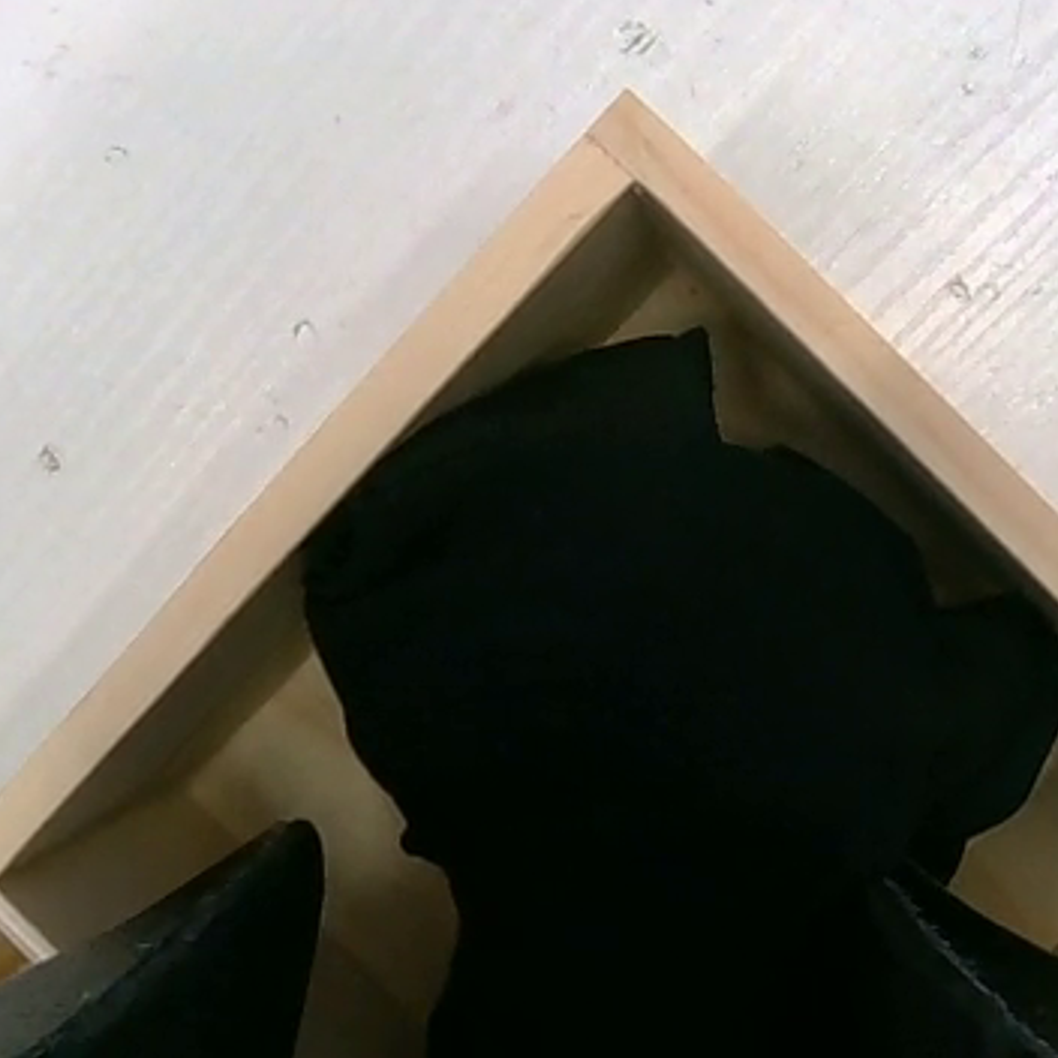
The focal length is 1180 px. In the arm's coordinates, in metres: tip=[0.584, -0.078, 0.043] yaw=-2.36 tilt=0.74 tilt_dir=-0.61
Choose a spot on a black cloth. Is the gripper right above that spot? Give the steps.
Black cloth: pixel (662, 695)
Where the gripper would land: (574, 840)
Gap right in the image ≈ 0.013 m
Gap up in the image ≈ 0.022 m
Image right, in the arm's axes = (cos(yaw), sin(yaw)) = (cos(-2.36), sin(-2.36)) = (-0.710, -0.704)
Image up, in the arm's axes = (-sin(yaw), cos(yaw)) = (0.704, -0.710)
Move = gap right × image right + gap up × image up = 0.013 × (-0.710, -0.704) + 0.022 × (0.704, -0.710) = (0.006, -0.025) m
Target = tip + move = (0.584, -0.078) + (0.006, -0.025) = (0.590, -0.103) m
Distance to move = √(0.006² + (-0.025)²) = 0.026 m
Lined up (within 0.02 m)? 0.026 ≥ 0.02, so no
